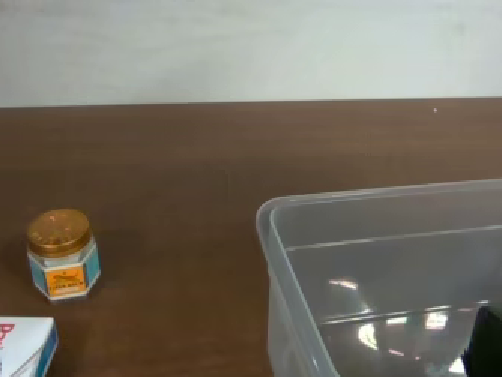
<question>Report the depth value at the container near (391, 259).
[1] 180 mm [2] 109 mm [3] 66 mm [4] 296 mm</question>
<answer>[4]</answer>
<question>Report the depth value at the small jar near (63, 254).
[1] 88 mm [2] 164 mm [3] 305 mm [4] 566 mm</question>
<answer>[3]</answer>
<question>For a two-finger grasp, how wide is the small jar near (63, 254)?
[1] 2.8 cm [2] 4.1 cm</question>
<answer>[2]</answer>
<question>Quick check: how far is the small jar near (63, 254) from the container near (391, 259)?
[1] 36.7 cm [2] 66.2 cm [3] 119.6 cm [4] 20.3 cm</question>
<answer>[4]</answer>
